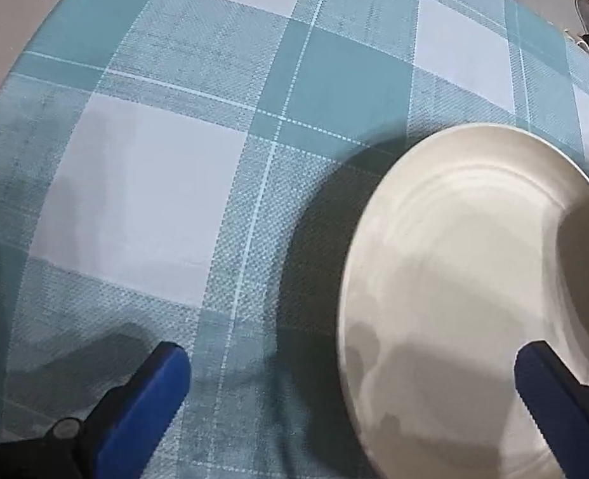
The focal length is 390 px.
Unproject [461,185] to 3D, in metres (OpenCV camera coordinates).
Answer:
(0.079, -0.026, 0.174)

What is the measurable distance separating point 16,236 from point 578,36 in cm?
168.6

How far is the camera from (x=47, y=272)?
12.9 centimetres

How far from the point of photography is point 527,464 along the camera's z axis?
0.151 m

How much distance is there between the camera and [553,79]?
229 mm

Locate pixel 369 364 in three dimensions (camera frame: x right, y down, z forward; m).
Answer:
(0.029, 0.050, 0.148)

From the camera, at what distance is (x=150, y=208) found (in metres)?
0.145

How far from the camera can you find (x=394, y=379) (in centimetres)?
15.1

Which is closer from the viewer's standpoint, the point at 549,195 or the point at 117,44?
the point at 117,44

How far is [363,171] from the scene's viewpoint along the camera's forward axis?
0.170 m

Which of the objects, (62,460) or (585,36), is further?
(585,36)

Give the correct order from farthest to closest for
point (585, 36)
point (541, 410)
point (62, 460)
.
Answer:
point (585, 36) > point (541, 410) > point (62, 460)

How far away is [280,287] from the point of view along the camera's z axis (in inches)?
5.91

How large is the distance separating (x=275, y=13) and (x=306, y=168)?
0.090m

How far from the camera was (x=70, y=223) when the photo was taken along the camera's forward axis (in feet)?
0.444

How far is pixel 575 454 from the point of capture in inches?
2.45

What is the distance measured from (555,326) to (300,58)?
0.198 meters

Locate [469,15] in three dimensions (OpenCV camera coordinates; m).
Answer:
(0.117, -0.157, 0.219)

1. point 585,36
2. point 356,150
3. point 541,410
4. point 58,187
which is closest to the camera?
point 541,410

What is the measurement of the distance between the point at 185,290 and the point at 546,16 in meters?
1.522

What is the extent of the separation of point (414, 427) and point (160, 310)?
11.4 cm

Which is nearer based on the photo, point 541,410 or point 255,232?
point 541,410

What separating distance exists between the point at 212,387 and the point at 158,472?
0.042 metres
